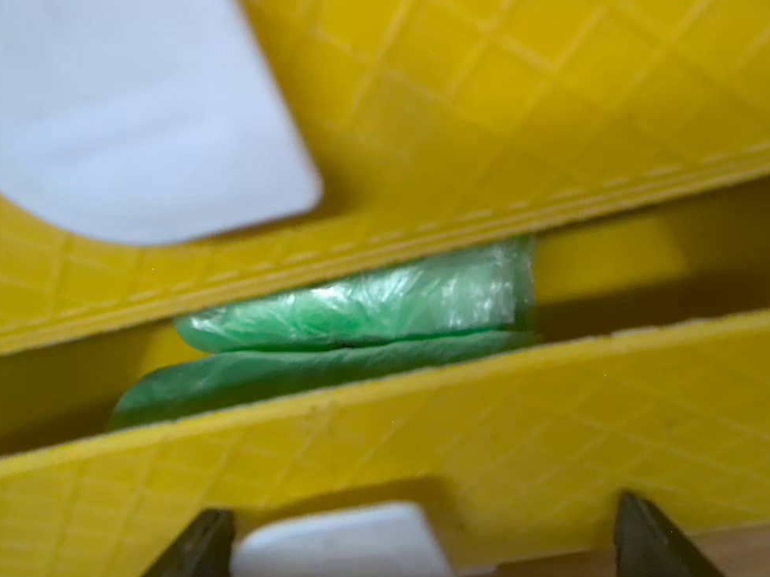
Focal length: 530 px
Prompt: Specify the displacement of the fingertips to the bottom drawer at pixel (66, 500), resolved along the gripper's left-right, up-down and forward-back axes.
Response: For the jaws to reach the bottom drawer, they need to travel 6.0 cm to the left, 0.9 cm up and 0.1 cm back.

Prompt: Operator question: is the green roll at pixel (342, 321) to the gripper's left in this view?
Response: yes

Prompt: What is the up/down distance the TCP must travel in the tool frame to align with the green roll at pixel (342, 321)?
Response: In the eye-in-hand camera, the up/down gap between the gripper's aim and the green roll at pixel (342, 321) is 2.6 cm up.

